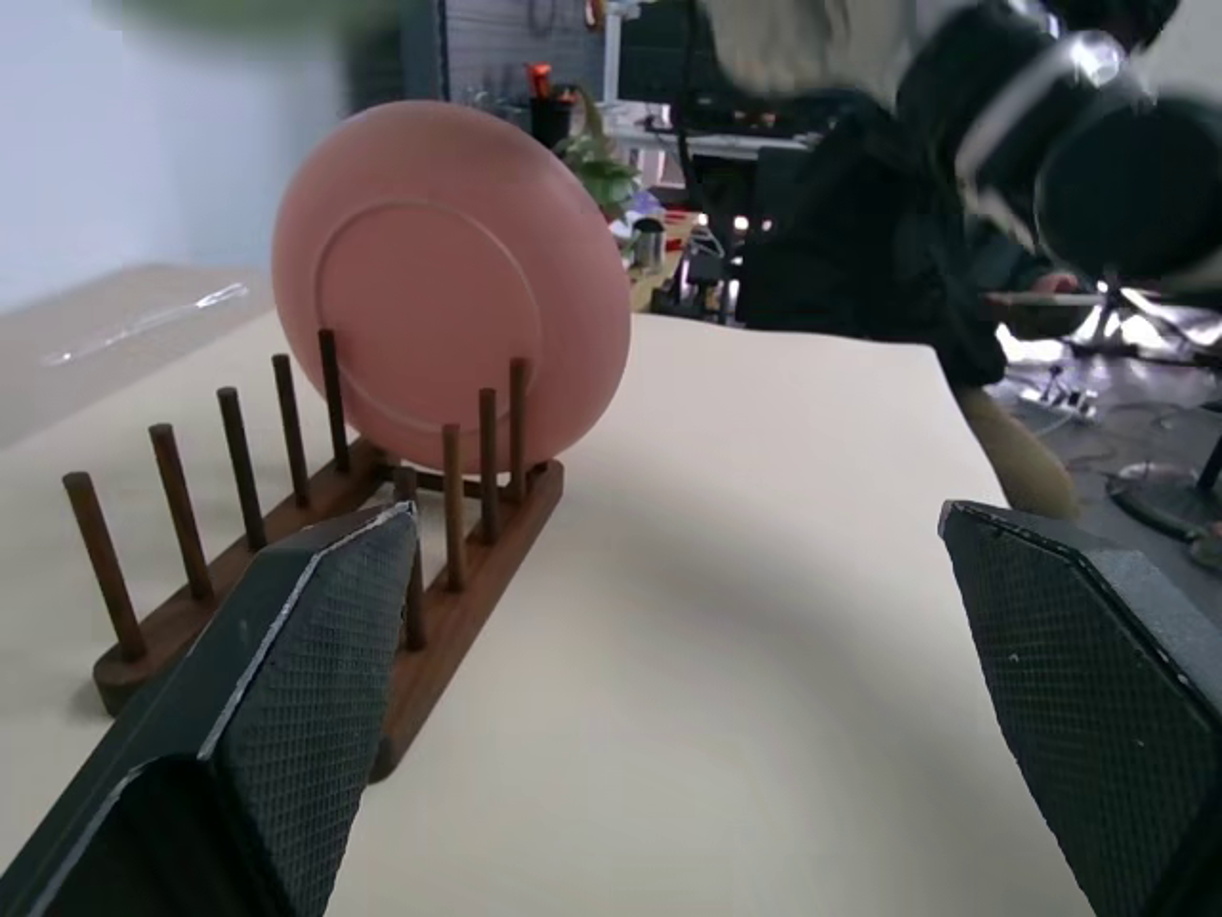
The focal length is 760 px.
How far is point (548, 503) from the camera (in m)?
0.406
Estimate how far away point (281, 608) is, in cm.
6.8
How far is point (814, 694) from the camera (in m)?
0.304
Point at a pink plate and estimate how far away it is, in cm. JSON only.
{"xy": [440, 239], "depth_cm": 34.7}
